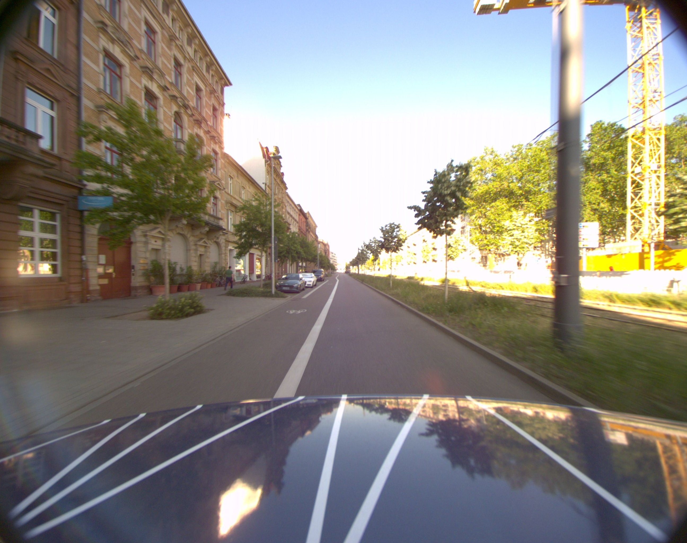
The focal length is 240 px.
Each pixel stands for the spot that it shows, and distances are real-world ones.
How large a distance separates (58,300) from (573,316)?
15764 millimetres

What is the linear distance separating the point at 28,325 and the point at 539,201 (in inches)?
2088

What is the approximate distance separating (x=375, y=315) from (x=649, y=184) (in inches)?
1717

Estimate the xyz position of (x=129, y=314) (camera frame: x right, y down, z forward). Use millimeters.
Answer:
(-7794, 1457, 8722)

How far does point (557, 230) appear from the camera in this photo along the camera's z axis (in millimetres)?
3772

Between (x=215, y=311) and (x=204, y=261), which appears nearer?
(x=215, y=311)

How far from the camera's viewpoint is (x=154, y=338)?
6.08 metres

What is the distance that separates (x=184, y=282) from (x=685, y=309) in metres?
24.0

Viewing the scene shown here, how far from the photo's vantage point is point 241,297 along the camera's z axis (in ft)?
45.9

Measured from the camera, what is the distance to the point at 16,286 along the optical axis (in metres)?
8.14

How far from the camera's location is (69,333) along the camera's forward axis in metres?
6.22

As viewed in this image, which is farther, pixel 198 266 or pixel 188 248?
pixel 198 266

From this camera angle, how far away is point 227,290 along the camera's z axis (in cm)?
1797

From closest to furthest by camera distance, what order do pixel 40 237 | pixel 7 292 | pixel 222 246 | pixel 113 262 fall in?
pixel 7 292 → pixel 40 237 → pixel 113 262 → pixel 222 246

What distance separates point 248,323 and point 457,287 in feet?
70.0

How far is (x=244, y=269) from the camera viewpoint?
27.7 meters

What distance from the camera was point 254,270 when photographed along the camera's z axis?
29906 millimetres

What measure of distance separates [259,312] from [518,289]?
653 inches

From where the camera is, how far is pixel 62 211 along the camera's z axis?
961 centimetres

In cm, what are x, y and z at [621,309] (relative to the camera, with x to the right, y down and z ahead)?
(1168, 147, 1019)

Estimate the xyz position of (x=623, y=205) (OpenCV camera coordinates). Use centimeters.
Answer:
(4381, -1071, 3791)

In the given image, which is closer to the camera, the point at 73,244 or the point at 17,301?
the point at 17,301

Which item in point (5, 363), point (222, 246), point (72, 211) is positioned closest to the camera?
point (5, 363)
